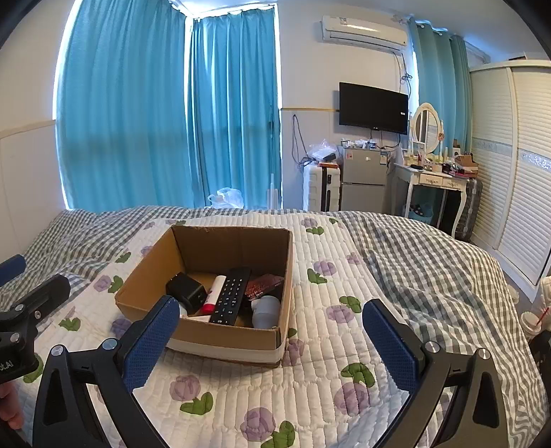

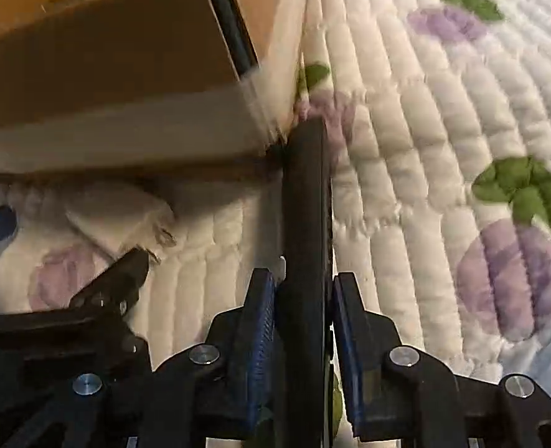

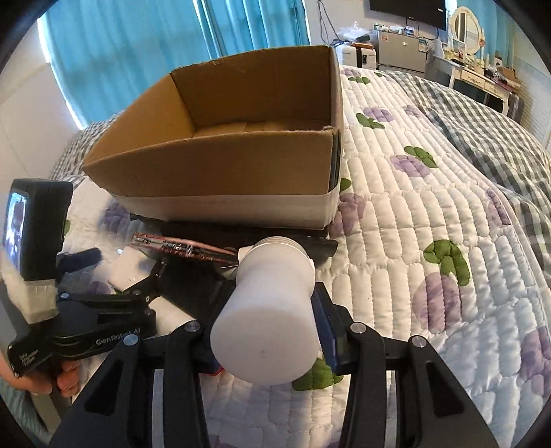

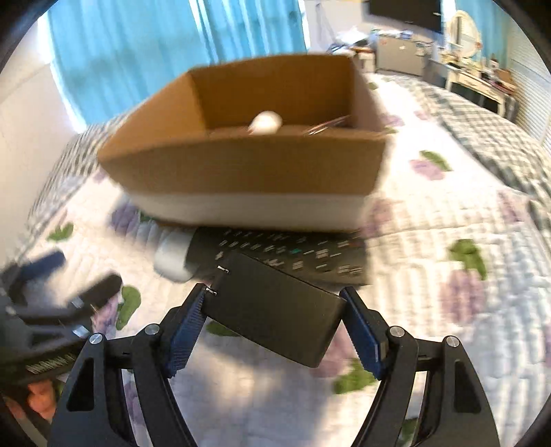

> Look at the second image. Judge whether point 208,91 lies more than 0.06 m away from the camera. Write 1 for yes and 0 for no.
1
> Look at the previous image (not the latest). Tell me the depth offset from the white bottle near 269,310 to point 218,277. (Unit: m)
roughly 0.09 m
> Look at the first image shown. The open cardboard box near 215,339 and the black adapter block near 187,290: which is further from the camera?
the black adapter block
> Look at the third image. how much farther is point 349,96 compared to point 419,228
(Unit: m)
roughly 0.14 m
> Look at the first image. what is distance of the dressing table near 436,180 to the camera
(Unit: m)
roughly 1.55 m
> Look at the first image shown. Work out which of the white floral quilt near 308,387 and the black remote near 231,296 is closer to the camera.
the white floral quilt
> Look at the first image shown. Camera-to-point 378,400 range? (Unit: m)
roughly 0.17 m
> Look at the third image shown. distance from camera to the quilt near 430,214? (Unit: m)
roughly 0.14 m
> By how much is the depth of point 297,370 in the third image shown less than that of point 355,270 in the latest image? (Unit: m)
0.09 m
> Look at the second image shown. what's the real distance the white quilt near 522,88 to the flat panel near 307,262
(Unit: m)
roughly 0.12 m
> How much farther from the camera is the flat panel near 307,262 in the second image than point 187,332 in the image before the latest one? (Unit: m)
0.05 m
